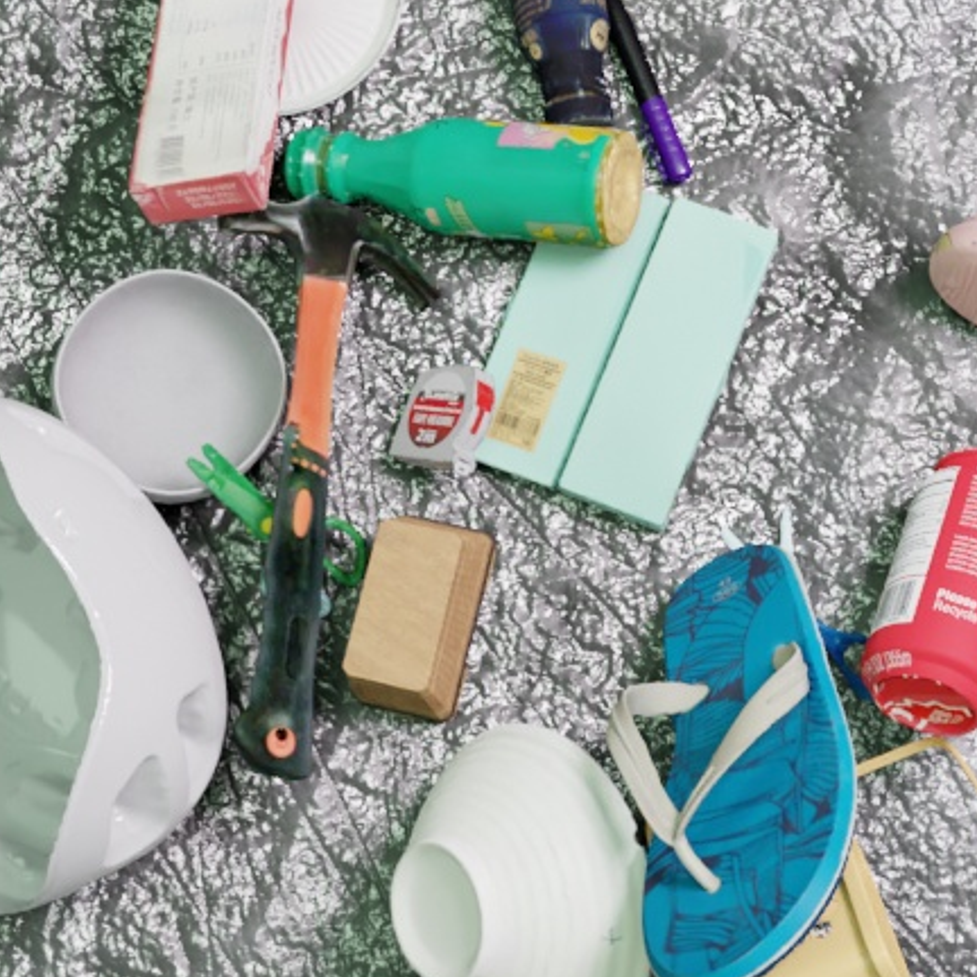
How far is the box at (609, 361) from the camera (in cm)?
119.5
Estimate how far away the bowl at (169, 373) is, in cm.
121.3
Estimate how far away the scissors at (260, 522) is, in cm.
118.3
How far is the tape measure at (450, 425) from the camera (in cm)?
119.1
